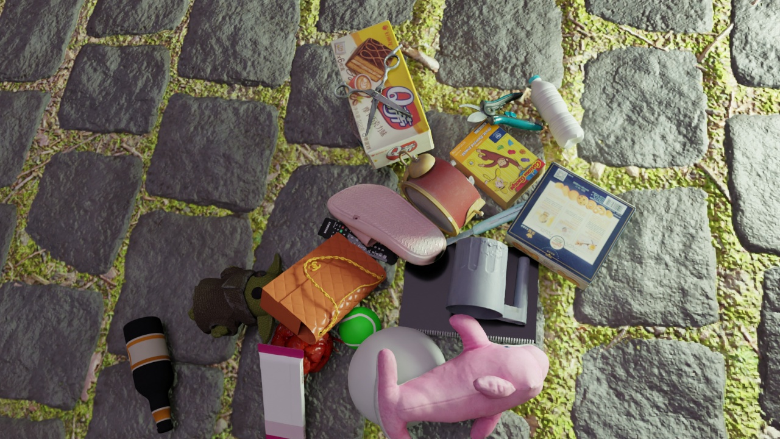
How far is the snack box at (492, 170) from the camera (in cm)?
91.6
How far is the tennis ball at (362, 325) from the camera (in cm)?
86.0
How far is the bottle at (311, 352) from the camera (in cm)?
85.6
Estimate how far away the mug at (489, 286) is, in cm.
83.1
